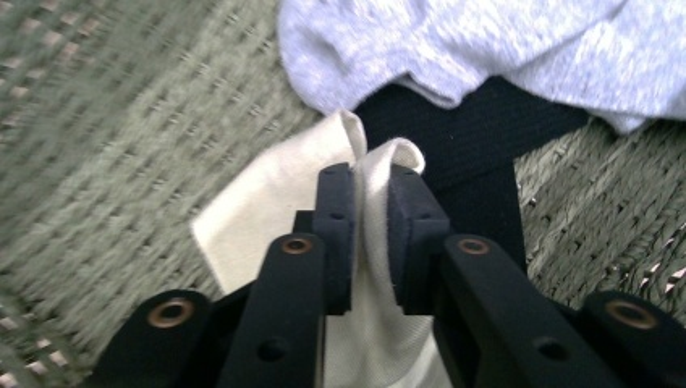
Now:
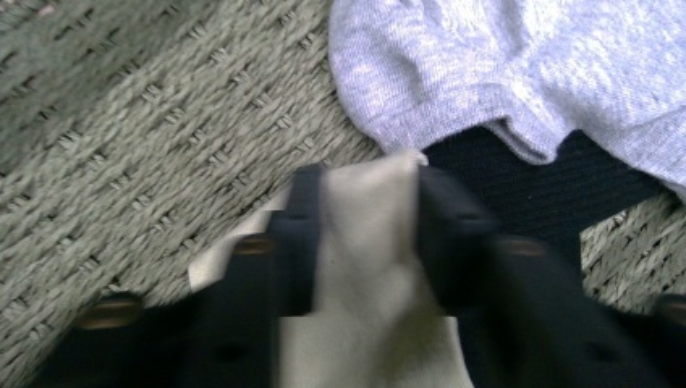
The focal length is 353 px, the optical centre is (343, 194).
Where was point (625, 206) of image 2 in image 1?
[552, 136]
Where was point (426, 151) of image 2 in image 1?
[355, 110]
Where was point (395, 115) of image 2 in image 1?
[330, 89]
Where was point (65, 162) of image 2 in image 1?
[108, 161]
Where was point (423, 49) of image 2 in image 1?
[338, 34]
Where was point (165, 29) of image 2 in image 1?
[165, 58]
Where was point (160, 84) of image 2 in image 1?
[166, 98]
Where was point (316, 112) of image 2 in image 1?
[278, 99]
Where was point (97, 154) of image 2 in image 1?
[128, 153]
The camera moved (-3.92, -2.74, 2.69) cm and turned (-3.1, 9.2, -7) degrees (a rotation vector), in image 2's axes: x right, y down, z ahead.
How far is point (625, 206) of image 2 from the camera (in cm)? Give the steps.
Same point in image 1: (552, 136)
Lens distortion: small
With the camera's turn undone = (552, 136) rotated by (3.1, -9.2, 7) degrees = (489, 142)
Parallax in x = 489 − 625 = -136 px
Pixels from centre = 489 − 343 = 146 px
Depth = (focal length × move right − pixels from centre × move ahead) ÷ parallax = (353 × (-3.92) − 146 × 2.69) ÷ (-136) = (-1383.76 − 392.74) ÷ (-136) = -1776.5 ÷ (-136) = 13.1 cm
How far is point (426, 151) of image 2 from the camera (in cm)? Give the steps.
Same point in image 1: (355, 110)
Lens distortion: small
With the camera's turn undone = (355, 110) rotated by (3.1, -9.2, 7) degrees = (310, 88)
Parallax in x = 310 − 426 = -116 px
Pixels from centre = 310 − 343 = -33 px
Depth = (focal length × move right − pixels from centre × move ahead) ÷ parallax = (353 × (-3.92) − (-33) × 2.69) ÷ (-116) = (-1383.76 − (-88.77)) ÷ (-116) = -1294.99 ÷ (-116) = 11.2 cm
